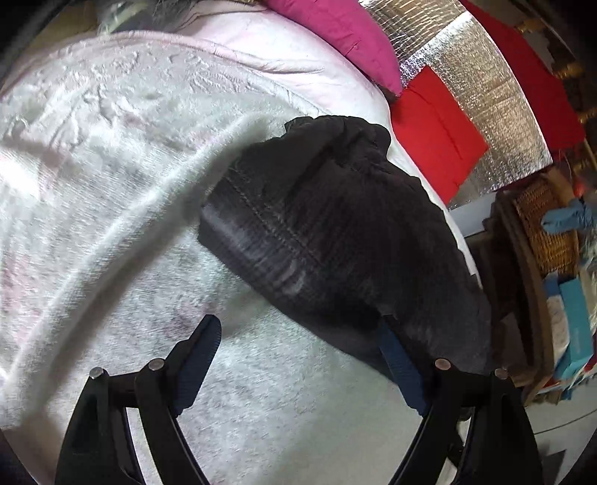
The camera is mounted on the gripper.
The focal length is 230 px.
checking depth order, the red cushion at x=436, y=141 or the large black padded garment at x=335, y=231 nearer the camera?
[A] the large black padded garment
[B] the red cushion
A
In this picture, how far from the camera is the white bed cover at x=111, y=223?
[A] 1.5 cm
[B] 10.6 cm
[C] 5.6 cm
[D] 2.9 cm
B
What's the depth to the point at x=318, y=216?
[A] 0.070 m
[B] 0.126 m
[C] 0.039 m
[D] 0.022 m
B
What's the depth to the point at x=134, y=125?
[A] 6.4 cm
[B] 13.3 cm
B
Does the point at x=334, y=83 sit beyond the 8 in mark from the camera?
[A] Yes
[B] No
A
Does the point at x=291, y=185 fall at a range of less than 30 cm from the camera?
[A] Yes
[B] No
A
